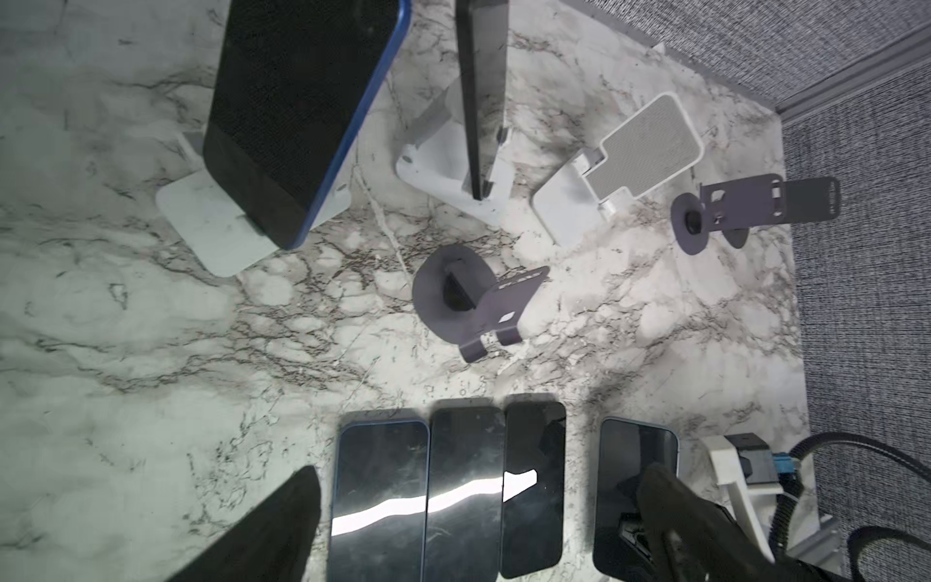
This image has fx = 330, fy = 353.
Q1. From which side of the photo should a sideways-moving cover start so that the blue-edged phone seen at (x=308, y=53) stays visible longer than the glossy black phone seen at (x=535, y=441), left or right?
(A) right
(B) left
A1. A

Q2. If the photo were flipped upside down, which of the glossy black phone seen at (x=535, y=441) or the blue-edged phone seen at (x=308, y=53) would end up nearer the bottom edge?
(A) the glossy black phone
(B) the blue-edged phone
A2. B

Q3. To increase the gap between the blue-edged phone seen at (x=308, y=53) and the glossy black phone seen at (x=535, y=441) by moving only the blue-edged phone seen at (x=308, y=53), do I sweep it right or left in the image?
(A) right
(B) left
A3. B

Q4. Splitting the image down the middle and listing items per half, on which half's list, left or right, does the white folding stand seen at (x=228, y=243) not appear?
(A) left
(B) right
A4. B

